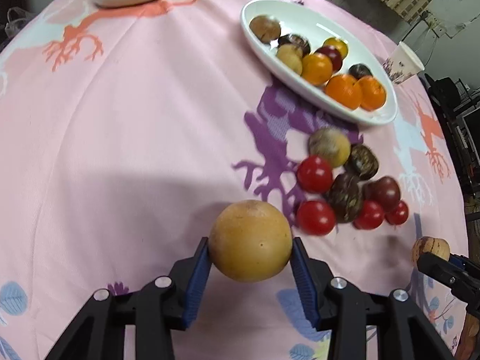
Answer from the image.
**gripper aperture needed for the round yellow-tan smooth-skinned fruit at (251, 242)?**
4.3 cm

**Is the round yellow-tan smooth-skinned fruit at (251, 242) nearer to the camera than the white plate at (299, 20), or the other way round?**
the round yellow-tan smooth-skinned fruit

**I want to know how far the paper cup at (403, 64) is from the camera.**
27.9 cm

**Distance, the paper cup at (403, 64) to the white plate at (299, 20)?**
21.1 cm

